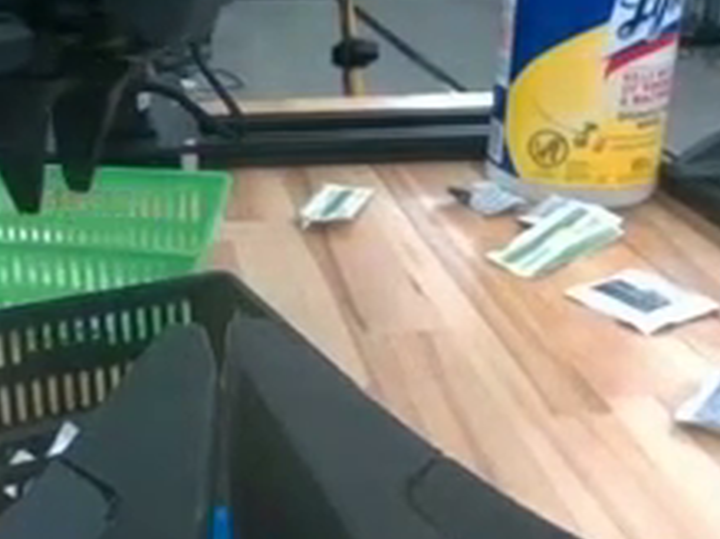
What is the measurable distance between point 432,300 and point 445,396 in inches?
3.82

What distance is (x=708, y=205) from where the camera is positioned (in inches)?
28.13

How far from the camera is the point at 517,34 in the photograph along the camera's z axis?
70.3 cm

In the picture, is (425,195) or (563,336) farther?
(425,195)

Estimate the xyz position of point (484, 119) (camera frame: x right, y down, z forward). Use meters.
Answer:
(0.090, -0.113, 0.831)

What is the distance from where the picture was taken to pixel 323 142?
0.79 metres

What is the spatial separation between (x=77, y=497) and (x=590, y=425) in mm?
434

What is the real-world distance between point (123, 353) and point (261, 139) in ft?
1.18

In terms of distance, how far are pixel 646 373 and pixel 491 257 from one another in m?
0.14

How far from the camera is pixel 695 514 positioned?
16.99 inches

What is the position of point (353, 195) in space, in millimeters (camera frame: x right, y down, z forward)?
(-7, -50, 723)

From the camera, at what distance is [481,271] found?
0.62 m

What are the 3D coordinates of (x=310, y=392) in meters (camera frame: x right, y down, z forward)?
(-0.004, 0.010, 0.087)

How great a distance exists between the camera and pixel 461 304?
0.58m

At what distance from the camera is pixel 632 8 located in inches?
26.58

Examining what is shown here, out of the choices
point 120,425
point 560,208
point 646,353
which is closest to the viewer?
point 120,425

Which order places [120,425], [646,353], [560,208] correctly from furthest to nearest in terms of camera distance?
[560,208] → [646,353] → [120,425]

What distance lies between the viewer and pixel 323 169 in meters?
0.78

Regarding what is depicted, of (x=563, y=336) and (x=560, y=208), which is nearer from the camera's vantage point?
(x=563, y=336)

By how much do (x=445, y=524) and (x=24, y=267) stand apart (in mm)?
450

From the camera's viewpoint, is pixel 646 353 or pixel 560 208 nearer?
pixel 646 353

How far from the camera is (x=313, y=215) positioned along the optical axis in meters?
0.69
